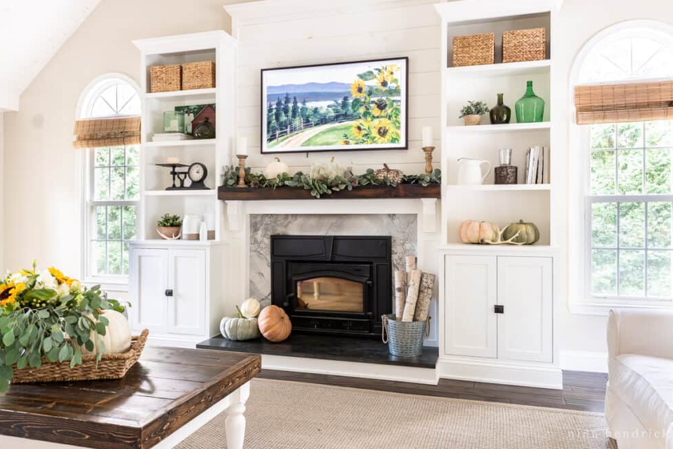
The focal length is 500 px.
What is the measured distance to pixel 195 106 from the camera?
14.7ft

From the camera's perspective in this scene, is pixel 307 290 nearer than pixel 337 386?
No

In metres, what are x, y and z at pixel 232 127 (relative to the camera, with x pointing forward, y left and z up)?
(4.34, 0.90, 0.85)

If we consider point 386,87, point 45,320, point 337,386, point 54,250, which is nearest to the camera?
point 45,320

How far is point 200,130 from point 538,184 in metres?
2.76

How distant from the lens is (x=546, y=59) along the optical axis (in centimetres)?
353

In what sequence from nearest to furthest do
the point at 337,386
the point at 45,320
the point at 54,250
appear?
the point at 45,320
the point at 337,386
the point at 54,250

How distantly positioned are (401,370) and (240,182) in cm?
194

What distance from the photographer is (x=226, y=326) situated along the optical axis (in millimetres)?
3983

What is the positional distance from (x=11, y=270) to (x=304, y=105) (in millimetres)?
3732

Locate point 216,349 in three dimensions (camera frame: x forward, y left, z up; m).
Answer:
(3.75, 0.90, -0.94)

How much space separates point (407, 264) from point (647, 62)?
89.6 inches

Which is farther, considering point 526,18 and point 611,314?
point 526,18

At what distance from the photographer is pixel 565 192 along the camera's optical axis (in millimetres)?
3720

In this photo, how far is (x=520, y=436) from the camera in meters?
2.55

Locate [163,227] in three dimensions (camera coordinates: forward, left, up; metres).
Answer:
(4.31, 1.50, -0.03)

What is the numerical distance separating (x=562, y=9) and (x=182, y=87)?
3.11 meters

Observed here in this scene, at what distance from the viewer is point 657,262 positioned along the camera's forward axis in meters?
3.62

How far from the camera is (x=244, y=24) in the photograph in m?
4.34

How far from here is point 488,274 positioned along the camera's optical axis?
11.2 feet

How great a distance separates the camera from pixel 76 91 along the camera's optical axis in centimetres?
509

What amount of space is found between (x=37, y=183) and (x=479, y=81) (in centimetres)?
450

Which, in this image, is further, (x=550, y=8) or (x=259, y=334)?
(x=259, y=334)
